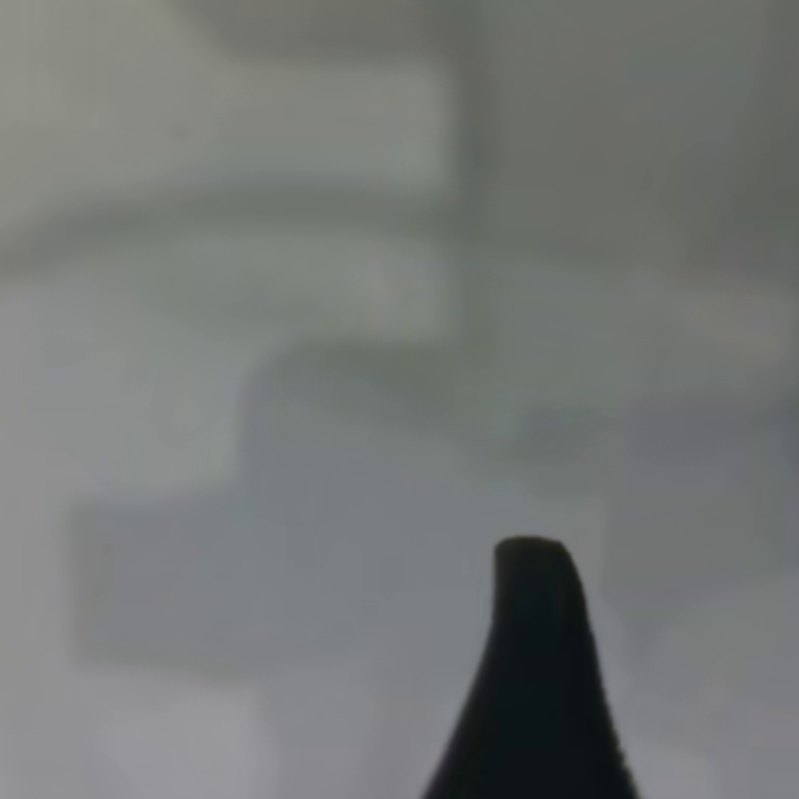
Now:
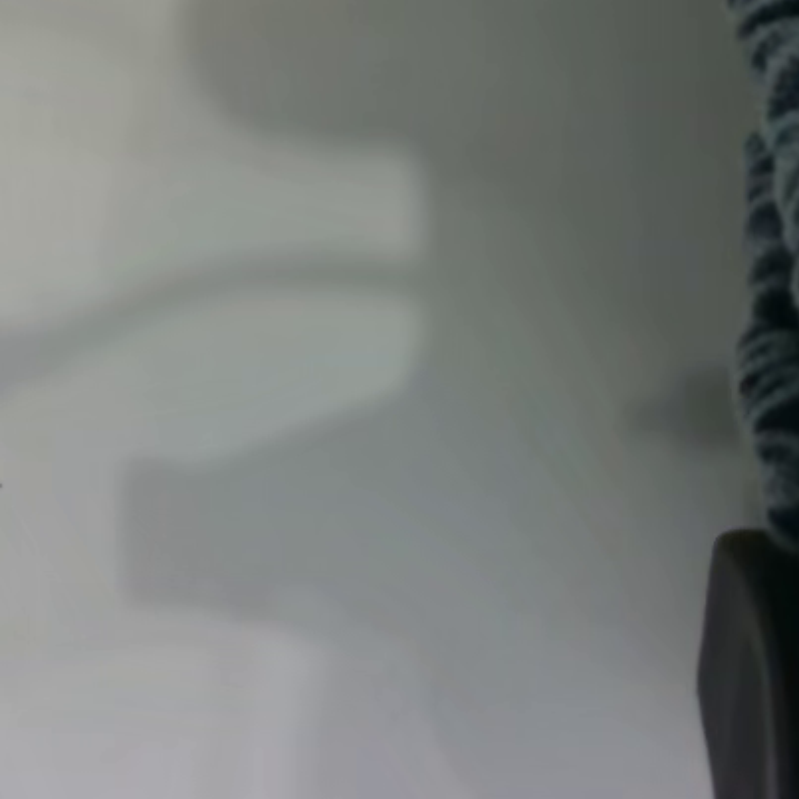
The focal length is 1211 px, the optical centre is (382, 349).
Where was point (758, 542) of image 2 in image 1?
on the gripper
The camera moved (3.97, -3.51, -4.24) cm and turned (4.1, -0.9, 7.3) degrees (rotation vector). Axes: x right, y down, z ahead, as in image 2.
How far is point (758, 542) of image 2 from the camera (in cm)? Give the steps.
In image 1: it moves with the camera, so can't triangulate
Depth ≈ 12.3 cm
